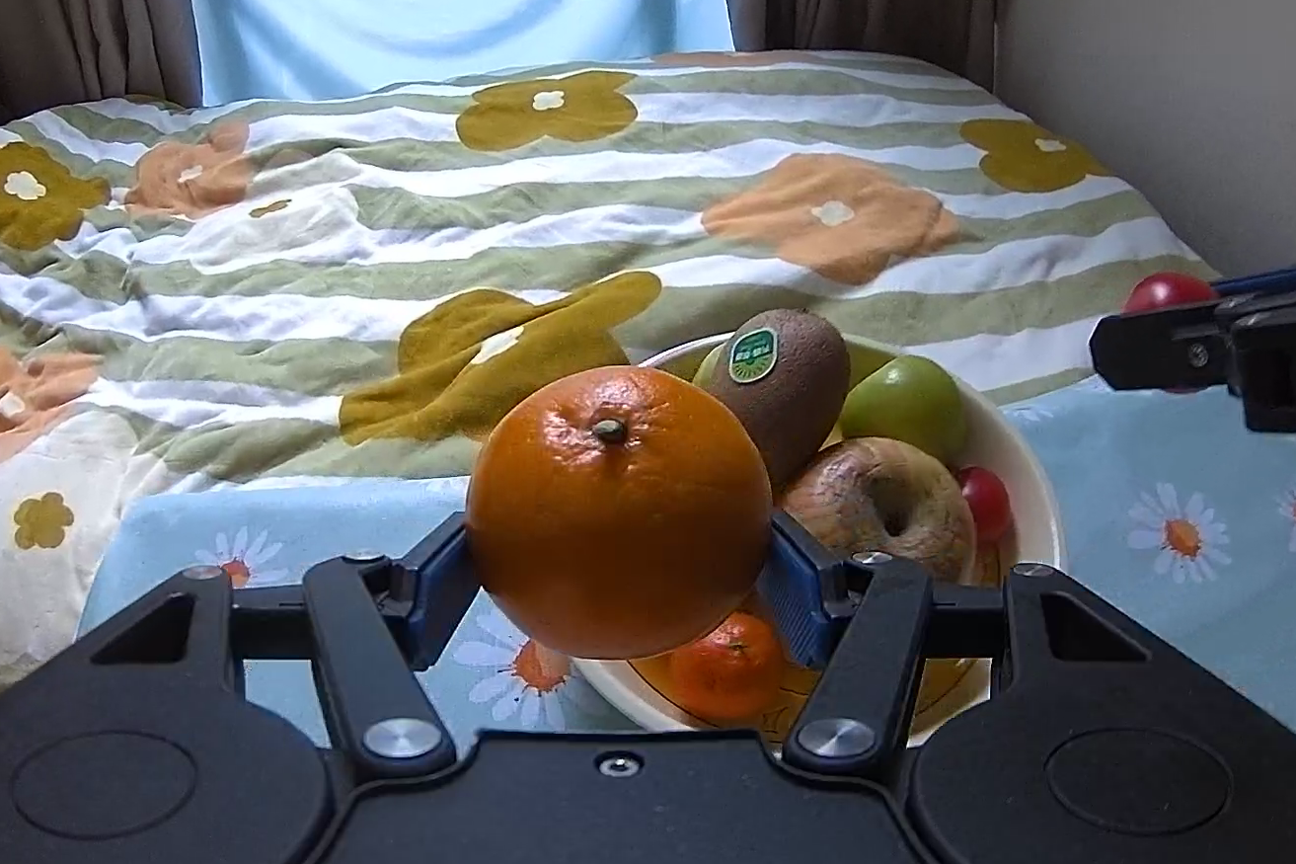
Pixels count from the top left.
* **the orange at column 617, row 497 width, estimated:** 5.2 cm
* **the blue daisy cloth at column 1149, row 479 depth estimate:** 28.2 cm
